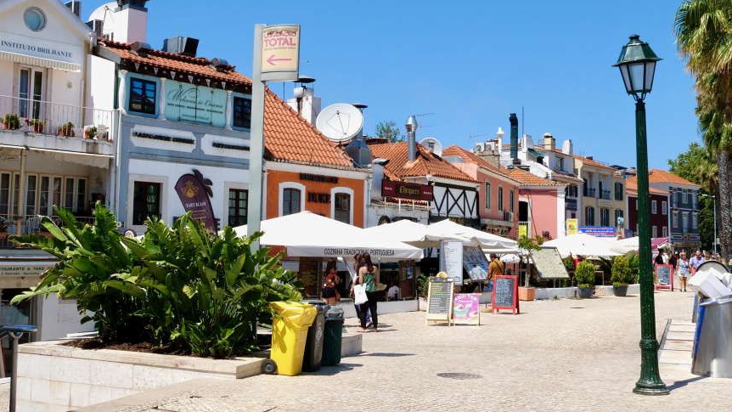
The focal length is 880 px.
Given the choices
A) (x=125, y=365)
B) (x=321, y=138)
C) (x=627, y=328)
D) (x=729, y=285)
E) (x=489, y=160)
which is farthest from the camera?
(x=489, y=160)

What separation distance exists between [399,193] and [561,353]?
24365 millimetres

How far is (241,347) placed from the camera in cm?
1177

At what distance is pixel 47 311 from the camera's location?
2390cm

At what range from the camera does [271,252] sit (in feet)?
71.1

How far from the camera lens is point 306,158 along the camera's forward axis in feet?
105

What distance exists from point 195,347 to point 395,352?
15.0 feet

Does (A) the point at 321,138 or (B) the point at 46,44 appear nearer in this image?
(B) the point at 46,44

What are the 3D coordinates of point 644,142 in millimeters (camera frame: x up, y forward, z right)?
(799, 11071, 3472)

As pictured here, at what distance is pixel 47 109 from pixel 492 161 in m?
37.1

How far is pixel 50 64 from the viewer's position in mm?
25153

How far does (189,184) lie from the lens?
23.2 meters

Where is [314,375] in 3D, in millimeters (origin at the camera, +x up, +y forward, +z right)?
(-2192, 11521, -668)

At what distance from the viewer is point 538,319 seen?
2276 cm

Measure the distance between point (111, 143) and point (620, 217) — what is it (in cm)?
5540

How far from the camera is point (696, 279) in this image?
13026mm

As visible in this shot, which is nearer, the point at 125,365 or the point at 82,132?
the point at 125,365

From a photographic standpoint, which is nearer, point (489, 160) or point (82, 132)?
point (82, 132)

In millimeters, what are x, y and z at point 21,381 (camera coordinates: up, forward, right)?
(-2431, 12254, -4771)

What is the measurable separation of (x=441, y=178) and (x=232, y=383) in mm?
33908

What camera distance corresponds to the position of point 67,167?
25.9m

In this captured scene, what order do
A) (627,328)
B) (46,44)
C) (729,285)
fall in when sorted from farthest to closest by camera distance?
(46,44), (627,328), (729,285)

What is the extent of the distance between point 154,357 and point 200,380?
916 mm
